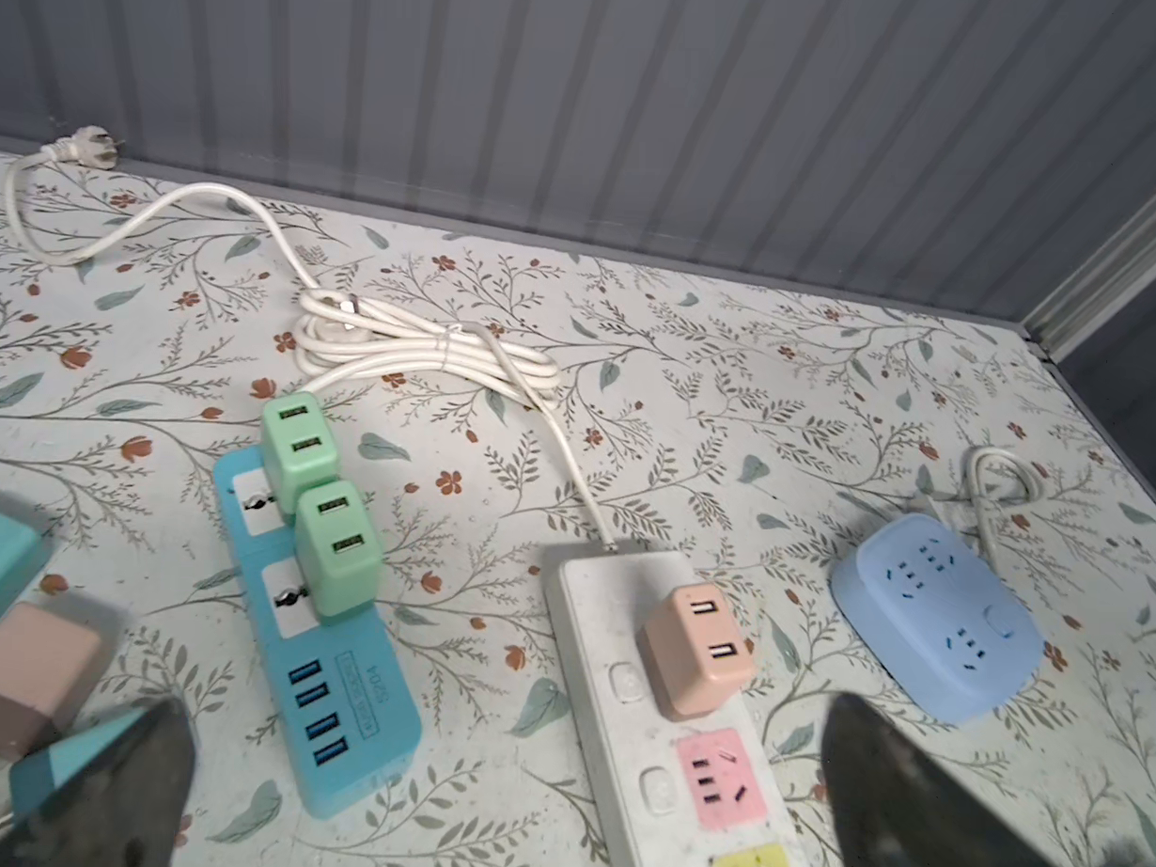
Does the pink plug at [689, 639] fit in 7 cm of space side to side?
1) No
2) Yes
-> 2)
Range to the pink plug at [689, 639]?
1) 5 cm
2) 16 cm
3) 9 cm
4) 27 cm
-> 4)
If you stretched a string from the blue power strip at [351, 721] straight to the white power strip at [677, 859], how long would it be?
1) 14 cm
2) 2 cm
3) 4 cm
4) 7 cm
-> 1)
